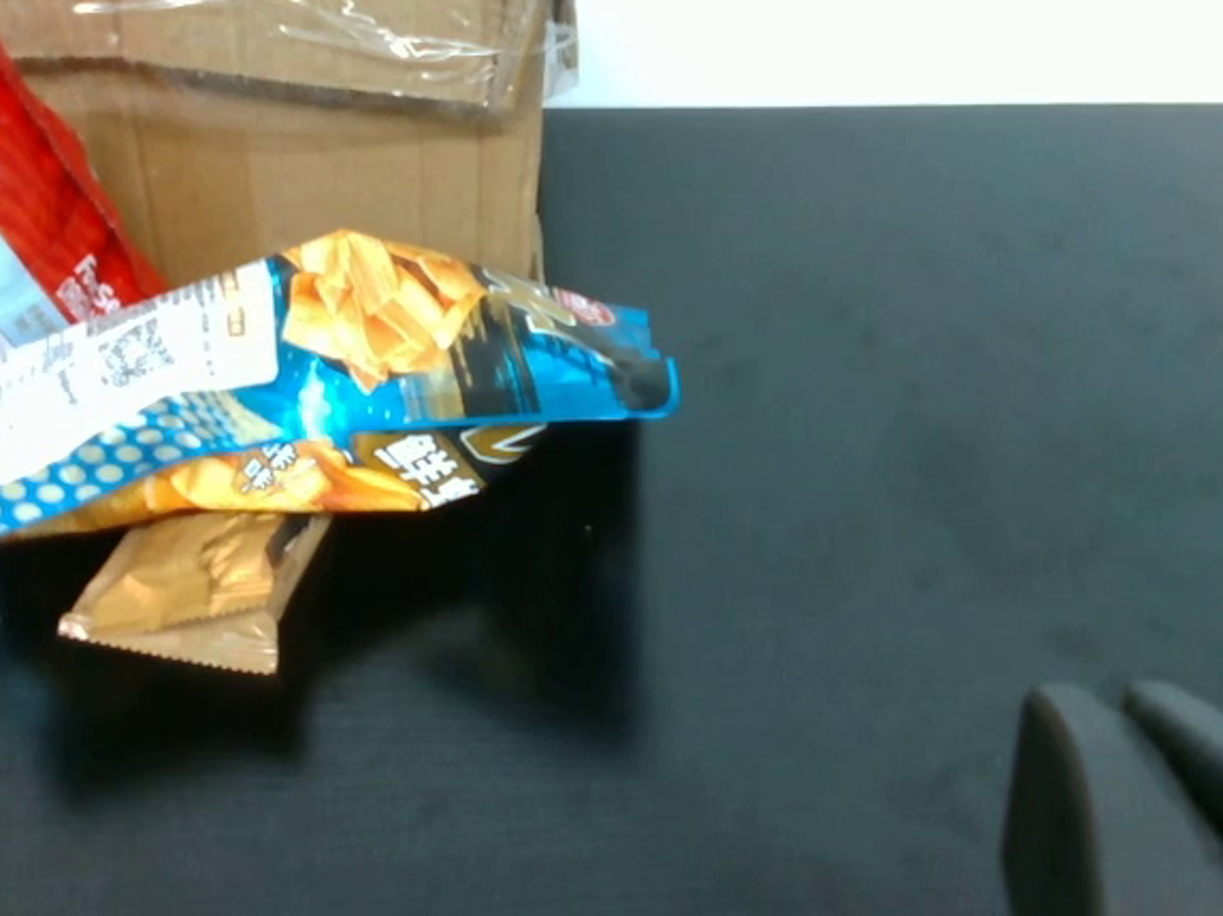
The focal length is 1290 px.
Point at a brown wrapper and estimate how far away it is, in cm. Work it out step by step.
Location: (197, 586)
Opposite edges: (179, 661), (206, 514)
Apparent size = sqrt((206 - 179)^2 + (661 - 514)^2) = 149 px
Physical size: about 4.5 cm
Distance = focal length * physical size / apparent size = 1290 * 4.5 / 149 = 39.0 cm
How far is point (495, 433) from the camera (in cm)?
37.6
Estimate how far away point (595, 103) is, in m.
0.64
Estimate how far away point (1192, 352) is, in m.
0.50
